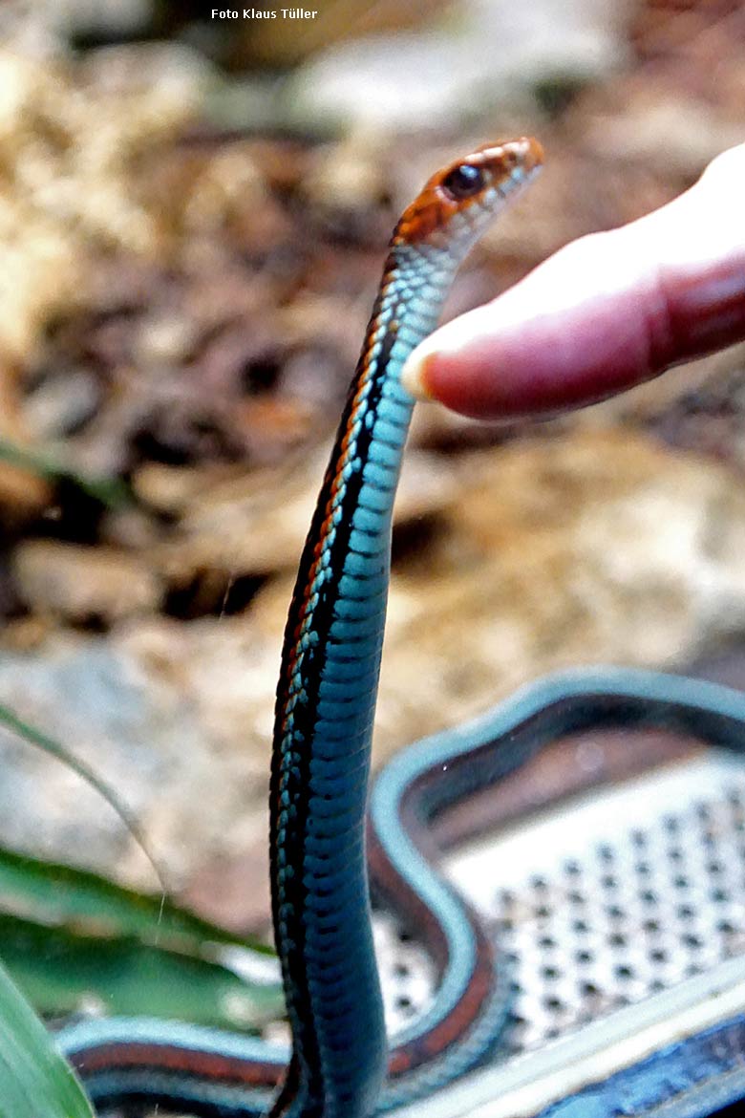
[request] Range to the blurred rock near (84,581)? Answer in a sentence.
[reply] In camera coordinates, the blurred rock near (84,581) has a depth of 44.5 cm.
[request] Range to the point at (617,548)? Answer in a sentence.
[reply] In camera coordinates, the point at (617,548) has a depth of 46.5 cm.
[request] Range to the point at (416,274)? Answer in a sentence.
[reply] In camera coordinates, the point at (416,274) has a depth of 23.4 cm.
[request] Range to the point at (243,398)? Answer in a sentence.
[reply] In camera coordinates, the point at (243,398) has a depth of 51.2 cm.
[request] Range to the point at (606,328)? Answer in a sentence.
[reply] In camera coordinates, the point at (606,328) has a depth of 22.1 cm.
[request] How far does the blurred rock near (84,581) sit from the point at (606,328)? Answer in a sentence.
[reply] Taking depth into account, the point at (606,328) and the blurred rock near (84,581) are 25.1 cm apart.
